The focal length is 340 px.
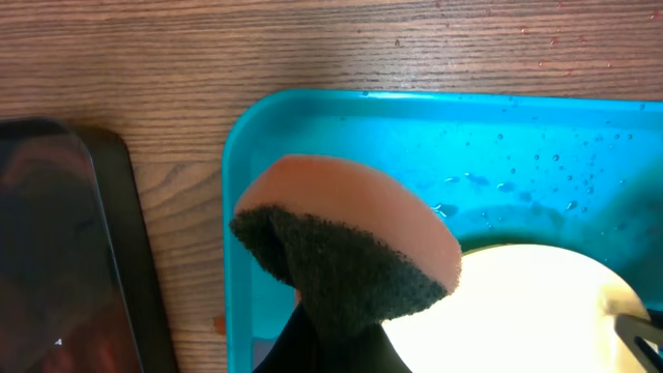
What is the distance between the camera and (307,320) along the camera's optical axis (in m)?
0.072

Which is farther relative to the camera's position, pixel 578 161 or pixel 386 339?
pixel 578 161

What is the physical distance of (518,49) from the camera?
0.201 meters

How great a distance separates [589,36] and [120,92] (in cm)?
29.0

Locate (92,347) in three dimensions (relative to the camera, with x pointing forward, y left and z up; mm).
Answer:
(248, 179, -119)

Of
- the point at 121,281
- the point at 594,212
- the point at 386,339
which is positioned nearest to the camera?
the point at 386,339

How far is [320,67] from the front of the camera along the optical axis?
206 mm

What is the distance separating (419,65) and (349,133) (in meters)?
0.059

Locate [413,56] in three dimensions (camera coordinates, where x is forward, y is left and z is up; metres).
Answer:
(0.203, -0.049, 0.079)

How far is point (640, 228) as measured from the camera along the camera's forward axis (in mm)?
218

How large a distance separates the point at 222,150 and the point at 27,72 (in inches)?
5.17

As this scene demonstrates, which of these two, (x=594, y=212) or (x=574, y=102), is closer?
(x=574, y=102)

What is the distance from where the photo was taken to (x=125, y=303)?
0.638 feet

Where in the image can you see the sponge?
(342, 207)

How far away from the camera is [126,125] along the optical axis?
21.7 cm

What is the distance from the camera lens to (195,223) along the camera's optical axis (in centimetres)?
22.9

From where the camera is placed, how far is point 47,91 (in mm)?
213

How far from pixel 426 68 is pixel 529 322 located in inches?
7.25
